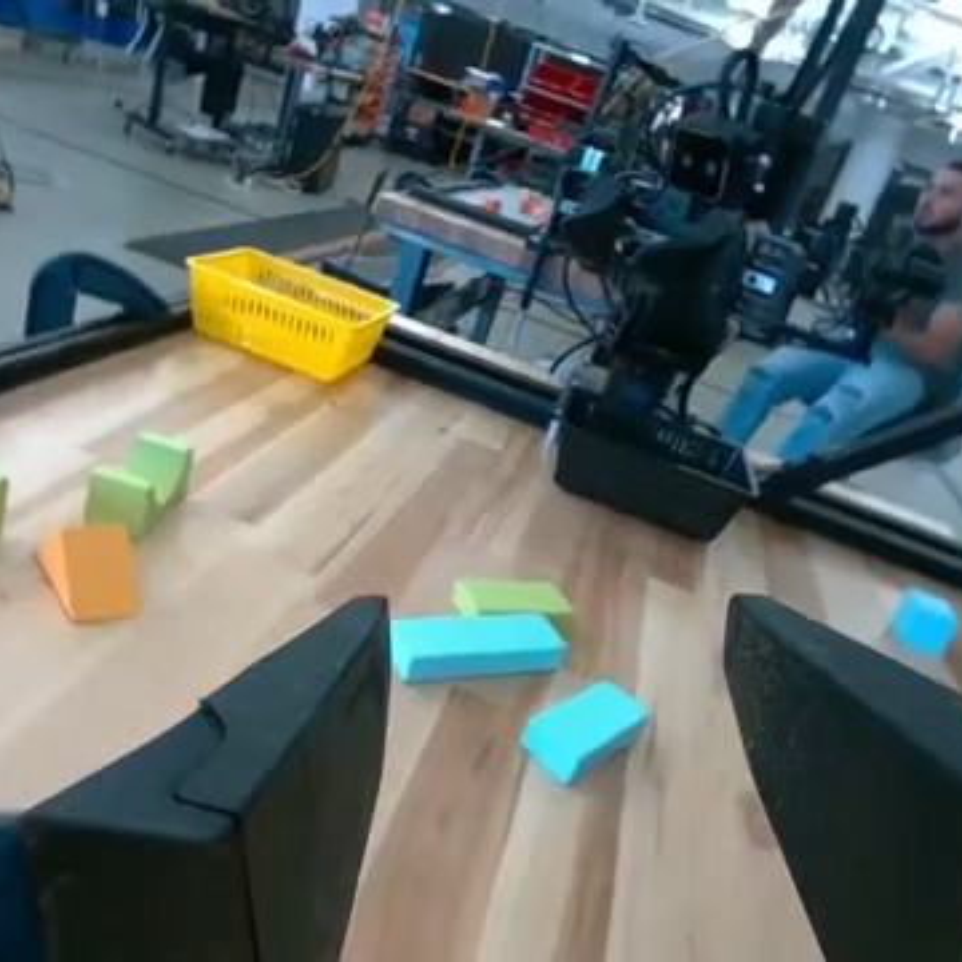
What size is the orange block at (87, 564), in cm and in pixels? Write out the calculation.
Actual size ≈ 4.1 cm
Opposite edges: (82, 528), (95, 620)
Size in the image = sqrt((95 - 82)^2 + (620 - 528)^2) = 93 px
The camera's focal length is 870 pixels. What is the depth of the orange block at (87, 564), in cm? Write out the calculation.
Distance from the camera = focal length * actual size / size in the image = 870 * 4.1 / 93 = 38.4 cm
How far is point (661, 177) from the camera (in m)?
0.592
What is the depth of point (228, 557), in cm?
43.8
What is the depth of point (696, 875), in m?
0.346
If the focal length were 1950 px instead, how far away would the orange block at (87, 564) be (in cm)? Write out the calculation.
Distance from the camera = focal length * actual size / size in the image = 1950 * 4.1 / 93 = 86.0 cm
